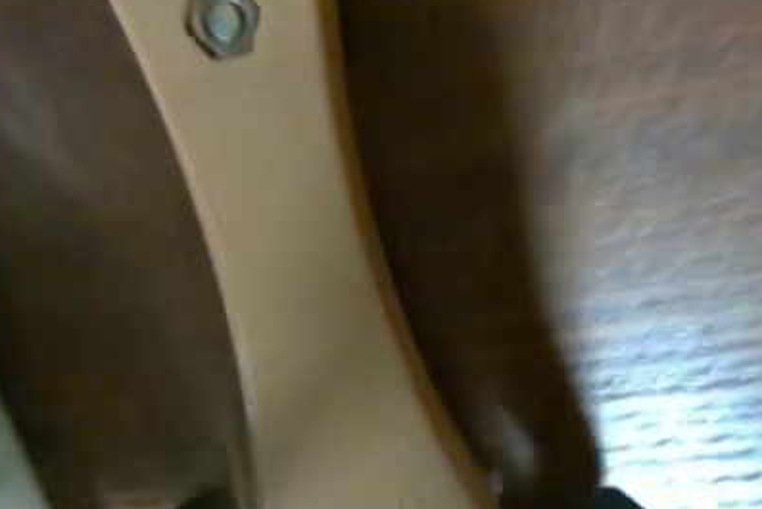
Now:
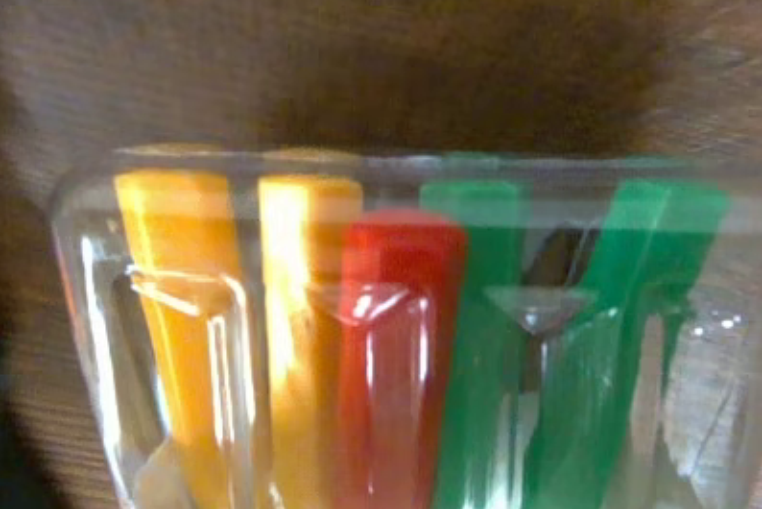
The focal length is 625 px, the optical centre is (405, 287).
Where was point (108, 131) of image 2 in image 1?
out of view
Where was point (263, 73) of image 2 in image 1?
out of view
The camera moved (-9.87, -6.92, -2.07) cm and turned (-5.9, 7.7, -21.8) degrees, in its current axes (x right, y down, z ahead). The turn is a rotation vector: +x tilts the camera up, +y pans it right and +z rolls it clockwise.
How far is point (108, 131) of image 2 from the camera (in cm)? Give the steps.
In image 1: out of view, so can't triangulate
Estimated depth ~ 8.2 cm
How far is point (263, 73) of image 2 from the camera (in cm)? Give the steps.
In image 1: out of view, so can't triangulate
Estimated depth ~ 7.8 cm
